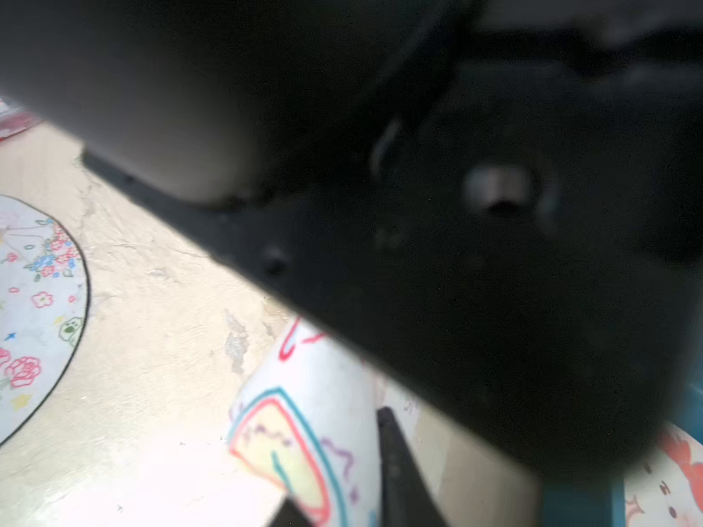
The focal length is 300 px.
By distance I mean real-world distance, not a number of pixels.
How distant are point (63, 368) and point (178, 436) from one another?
0.258ft

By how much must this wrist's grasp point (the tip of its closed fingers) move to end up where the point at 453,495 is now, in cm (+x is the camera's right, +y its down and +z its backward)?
(6.9, 10.3, -11.3)

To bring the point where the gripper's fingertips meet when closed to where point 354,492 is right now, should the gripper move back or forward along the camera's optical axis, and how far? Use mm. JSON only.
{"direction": "back", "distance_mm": 34}

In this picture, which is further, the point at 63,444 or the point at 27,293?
the point at 27,293

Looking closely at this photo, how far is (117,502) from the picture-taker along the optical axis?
0.17 m

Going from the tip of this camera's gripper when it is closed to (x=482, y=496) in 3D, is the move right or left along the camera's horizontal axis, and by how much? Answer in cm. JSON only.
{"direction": "right", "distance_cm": 9.2}

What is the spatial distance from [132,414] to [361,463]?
0.18 meters

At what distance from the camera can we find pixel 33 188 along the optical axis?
0.704 feet

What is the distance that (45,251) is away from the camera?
0.20 meters

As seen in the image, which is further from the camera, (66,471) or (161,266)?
(161,266)

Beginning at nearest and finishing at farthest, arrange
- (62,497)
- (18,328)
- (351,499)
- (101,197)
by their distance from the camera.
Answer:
(351,499)
(62,497)
(18,328)
(101,197)

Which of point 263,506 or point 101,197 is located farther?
point 101,197

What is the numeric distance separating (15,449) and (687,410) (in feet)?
1.73

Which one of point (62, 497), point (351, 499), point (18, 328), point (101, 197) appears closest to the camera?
point (351, 499)

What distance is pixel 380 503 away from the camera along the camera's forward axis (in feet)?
0.21

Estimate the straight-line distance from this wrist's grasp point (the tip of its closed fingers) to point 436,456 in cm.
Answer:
15.6

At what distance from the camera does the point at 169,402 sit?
0.617ft

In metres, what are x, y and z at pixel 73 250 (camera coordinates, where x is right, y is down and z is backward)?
(-0.190, -0.009, -0.206)

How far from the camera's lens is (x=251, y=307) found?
8.70 inches

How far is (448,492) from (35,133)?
0.39 m

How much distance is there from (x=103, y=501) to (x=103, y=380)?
0.198 feet

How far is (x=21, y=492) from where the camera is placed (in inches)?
6.25

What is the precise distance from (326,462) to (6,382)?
22.3cm

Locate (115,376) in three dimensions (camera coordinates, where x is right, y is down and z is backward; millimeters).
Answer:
(-146, 65, -187)

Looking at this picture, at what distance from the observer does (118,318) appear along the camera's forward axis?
198mm

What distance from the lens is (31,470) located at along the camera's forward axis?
0.16 meters

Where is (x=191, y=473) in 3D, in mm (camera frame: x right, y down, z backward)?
(-95, 116, -178)
